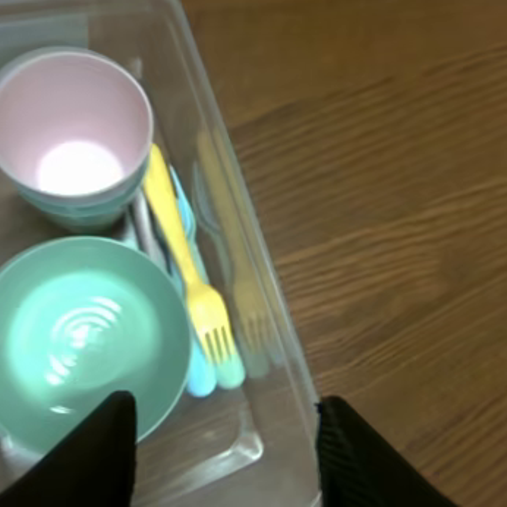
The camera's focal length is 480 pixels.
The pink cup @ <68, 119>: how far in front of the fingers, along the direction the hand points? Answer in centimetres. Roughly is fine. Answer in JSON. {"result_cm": 16}
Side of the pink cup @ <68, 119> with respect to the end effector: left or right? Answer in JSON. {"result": "left"}
